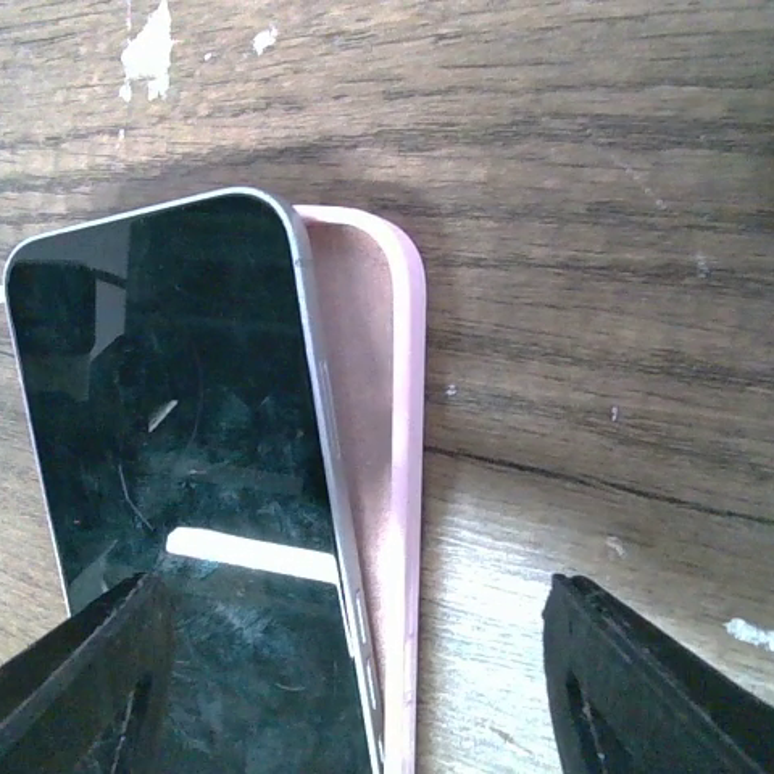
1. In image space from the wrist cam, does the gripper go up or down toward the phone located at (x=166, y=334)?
up
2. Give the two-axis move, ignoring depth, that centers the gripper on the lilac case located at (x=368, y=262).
right 0.1 inches; up 1.7 inches
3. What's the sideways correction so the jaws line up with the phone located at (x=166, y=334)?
left 1.5 inches
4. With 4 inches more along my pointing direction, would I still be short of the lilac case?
no
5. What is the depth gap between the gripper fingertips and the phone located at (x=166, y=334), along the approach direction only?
1.8 inches
